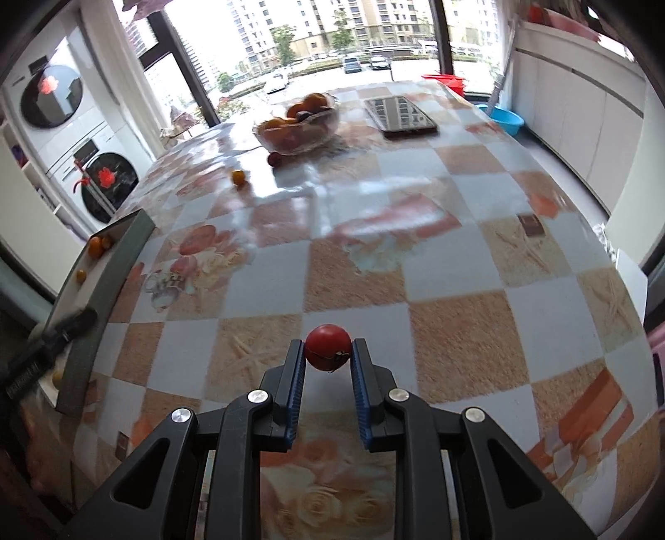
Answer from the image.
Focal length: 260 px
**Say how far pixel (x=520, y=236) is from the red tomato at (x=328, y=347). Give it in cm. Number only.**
16.3

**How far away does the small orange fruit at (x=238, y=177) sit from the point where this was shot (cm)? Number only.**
28.1

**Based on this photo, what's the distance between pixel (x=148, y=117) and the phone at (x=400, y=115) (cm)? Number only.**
189.3

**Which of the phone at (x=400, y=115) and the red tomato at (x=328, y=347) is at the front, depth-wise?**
red tomato

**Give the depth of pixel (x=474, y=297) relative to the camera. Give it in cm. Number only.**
13.7

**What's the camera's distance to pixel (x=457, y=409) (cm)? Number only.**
10.6

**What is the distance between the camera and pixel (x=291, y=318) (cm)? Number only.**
16.3

